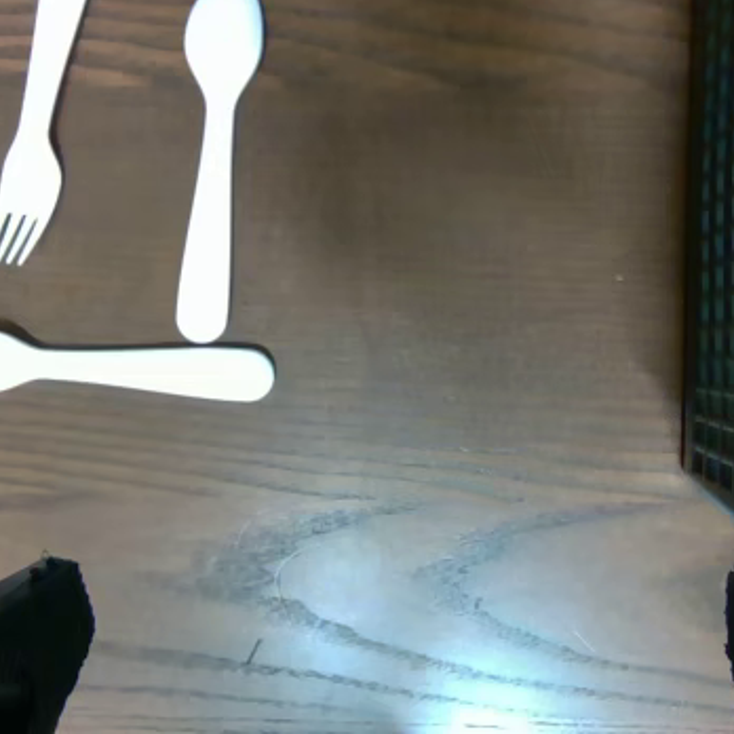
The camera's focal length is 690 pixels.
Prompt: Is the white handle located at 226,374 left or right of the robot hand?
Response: left

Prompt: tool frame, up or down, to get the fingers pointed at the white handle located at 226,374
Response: down

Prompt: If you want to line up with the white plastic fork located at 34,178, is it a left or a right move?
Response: left

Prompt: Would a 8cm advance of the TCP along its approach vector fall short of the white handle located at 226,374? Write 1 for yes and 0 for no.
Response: 1

